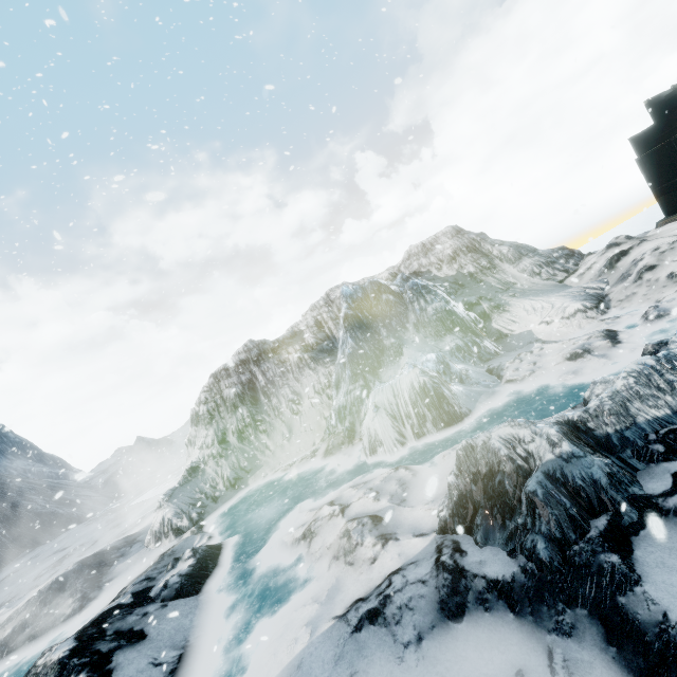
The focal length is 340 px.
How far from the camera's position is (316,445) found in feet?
40.4

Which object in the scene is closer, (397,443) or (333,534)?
(333,534)

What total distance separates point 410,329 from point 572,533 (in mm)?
10879

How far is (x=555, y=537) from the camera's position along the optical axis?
130 inches

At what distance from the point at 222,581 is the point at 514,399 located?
25.2ft

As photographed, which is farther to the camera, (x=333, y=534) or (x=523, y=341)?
(x=523, y=341)

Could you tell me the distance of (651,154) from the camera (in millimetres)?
13523

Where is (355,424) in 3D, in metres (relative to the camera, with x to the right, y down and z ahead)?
(0.58, 2.88, 11.29)

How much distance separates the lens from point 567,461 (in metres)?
3.64

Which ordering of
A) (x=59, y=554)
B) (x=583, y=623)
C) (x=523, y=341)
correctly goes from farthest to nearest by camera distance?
(x=59, y=554)
(x=523, y=341)
(x=583, y=623)

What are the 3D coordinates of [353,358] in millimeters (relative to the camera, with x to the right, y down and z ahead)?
(611, 780, 13484)

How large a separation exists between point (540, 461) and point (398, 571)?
2281mm

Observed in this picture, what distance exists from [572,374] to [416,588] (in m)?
5.92

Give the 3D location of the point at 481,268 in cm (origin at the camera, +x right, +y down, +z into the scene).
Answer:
(682, -335, 1611)

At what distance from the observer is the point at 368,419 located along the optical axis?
9516 mm

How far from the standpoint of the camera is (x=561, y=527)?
3297 millimetres

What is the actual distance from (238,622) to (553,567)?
5.17 m

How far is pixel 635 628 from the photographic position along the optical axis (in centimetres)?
257

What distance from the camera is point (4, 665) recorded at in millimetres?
8461

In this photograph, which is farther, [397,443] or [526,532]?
[397,443]

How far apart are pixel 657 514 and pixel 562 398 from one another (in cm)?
465

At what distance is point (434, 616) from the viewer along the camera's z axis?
3.63 meters

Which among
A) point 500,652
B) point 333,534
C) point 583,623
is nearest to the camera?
point 583,623
